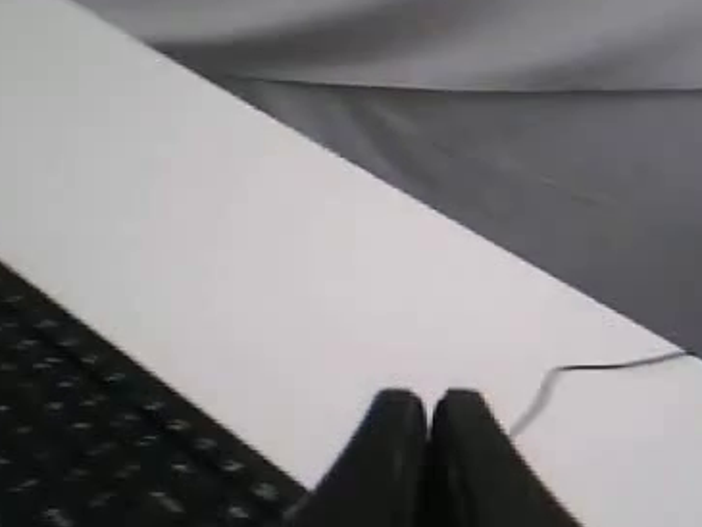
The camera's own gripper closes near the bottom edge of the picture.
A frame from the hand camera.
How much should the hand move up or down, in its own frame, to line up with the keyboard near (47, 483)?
In the gripper frame, the vertical correction needed to align with the keyboard near (47, 483) is 17.9 cm down.
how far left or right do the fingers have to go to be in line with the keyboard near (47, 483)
16.5 cm left to line up with the keyboard near (47, 483).
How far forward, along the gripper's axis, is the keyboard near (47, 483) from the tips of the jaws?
Roughly 26.7 cm ahead of the tips.
